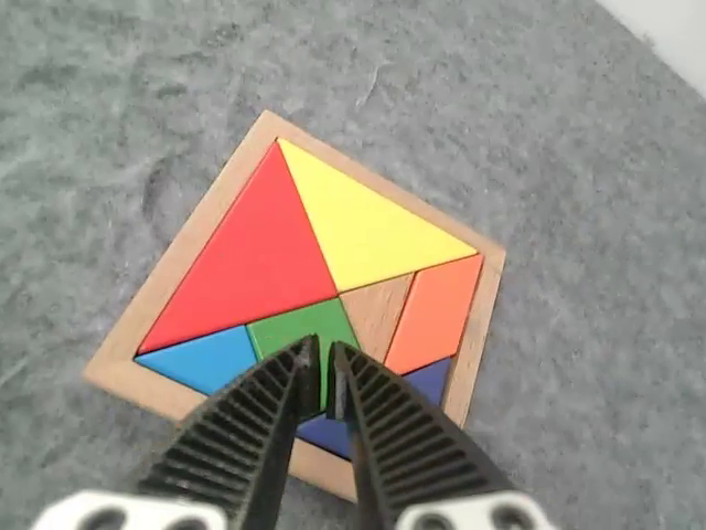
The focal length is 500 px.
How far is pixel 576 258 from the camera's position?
25.0cm

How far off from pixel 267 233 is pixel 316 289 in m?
0.029

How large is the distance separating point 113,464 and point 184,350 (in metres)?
0.038

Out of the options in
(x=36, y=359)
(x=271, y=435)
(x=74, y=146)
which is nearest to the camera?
(x=271, y=435)

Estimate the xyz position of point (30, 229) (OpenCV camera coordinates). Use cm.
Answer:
(-10.7, -1.0, 17.0)

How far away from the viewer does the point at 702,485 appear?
22.2cm

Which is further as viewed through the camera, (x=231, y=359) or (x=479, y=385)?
(x=479, y=385)

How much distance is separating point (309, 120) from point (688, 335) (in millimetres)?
221

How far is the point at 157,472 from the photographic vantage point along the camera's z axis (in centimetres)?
8.2

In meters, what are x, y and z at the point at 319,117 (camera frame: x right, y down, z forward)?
(-0.013, -0.064, 0.227)

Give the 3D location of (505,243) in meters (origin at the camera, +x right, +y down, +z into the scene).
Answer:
(0.075, -0.008, 0.237)

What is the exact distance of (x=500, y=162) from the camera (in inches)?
10.16

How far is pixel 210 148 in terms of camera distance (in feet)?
0.673

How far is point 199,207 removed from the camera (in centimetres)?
18.9

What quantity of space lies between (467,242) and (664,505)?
0.452ft

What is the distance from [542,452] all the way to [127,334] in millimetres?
162

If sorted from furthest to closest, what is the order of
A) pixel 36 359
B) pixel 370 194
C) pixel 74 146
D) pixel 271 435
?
pixel 370 194, pixel 74 146, pixel 36 359, pixel 271 435

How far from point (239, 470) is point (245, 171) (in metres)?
0.140

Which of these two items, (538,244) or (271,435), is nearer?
(271,435)

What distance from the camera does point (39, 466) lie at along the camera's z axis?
14.4cm

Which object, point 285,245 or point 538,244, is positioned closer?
point 285,245

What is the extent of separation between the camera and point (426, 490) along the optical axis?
0.267ft

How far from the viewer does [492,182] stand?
250 millimetres
